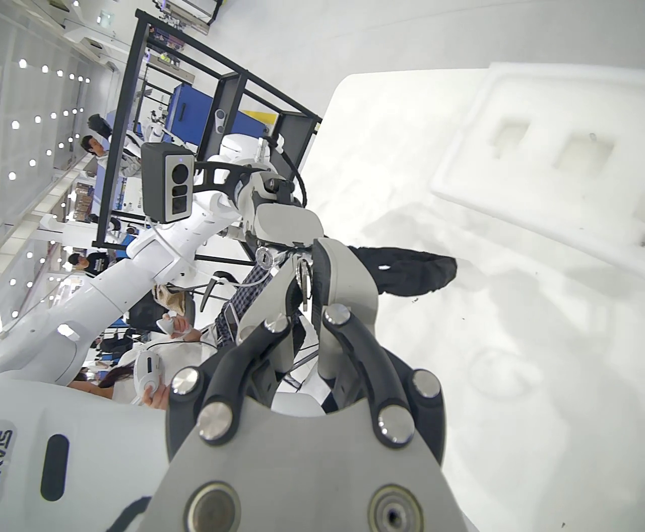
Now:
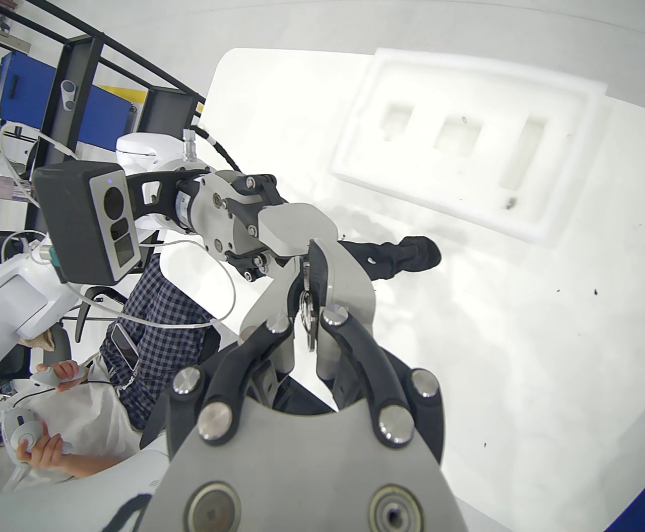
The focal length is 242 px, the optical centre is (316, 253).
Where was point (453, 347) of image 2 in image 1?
[549, 402]
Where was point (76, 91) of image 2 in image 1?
[225, 118]
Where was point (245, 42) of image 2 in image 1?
[364, 64]
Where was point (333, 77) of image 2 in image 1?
[442, 95]
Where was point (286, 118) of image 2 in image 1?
[391, 137]
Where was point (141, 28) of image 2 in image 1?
[277, 60]
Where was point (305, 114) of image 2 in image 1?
[409, 132]
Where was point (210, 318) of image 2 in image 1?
[300, 313]
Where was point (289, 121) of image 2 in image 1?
[394, 139]
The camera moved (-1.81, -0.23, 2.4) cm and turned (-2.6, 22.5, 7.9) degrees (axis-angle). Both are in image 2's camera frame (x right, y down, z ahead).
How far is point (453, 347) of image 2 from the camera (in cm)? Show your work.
In image 1: (549, 402)
Lens distortion: too large to triangulate
Estimated depth ≈ 35.1 cm
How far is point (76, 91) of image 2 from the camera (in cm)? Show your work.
In image 1: (225, 118)
Lens distortion: too large to triangulate
Estimated depth ≈ 62.6 cm
